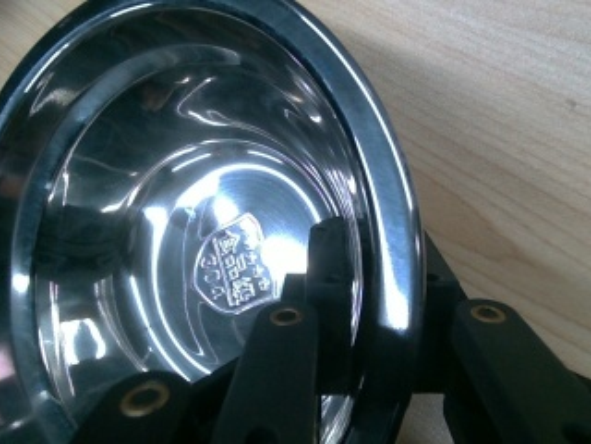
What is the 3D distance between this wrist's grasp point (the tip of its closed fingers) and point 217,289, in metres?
0.045

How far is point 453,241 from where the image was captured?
0.337ft

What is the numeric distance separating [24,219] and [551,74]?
144 millimetres

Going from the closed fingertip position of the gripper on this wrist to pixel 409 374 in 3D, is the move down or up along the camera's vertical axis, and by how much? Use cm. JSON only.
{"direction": "down", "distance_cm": 1.9}

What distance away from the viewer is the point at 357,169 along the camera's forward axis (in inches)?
2.67

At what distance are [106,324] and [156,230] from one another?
34mm

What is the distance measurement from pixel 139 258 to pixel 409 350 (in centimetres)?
9.8

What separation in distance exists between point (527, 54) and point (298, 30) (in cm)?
6.5

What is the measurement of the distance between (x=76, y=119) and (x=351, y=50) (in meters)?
0.080

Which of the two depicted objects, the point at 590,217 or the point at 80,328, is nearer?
the point at 590,217

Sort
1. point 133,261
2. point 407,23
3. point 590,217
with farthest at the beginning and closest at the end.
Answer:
point 133,261 > point 407,23 > point 590,217

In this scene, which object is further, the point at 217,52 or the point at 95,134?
the point at 95,134

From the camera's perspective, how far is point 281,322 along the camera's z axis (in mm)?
69

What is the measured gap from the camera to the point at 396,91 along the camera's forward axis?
11.3cm

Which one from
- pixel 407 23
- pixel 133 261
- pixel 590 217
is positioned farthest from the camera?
pixel 133 261

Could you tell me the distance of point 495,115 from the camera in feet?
0.328

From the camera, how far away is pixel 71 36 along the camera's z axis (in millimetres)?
94

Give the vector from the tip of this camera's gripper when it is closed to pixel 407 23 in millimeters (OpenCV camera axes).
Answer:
(13, -64, 2)

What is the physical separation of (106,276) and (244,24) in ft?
0.305

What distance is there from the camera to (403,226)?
6.4 cm

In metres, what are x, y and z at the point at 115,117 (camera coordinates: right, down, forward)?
(-0.050, -0.029, 0.116)

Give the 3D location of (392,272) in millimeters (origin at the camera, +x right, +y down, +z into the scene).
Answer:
(16, 8, 65)

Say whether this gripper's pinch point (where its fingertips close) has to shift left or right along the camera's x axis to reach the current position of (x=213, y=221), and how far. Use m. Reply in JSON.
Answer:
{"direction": "left", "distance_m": 0.043}

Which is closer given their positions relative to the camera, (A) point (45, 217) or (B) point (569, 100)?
(B) point (569, 100)

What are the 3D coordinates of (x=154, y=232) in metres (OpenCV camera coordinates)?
(-0.045, 0.003, 0.132)

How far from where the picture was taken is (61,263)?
0.127m

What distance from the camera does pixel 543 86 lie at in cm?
9.5
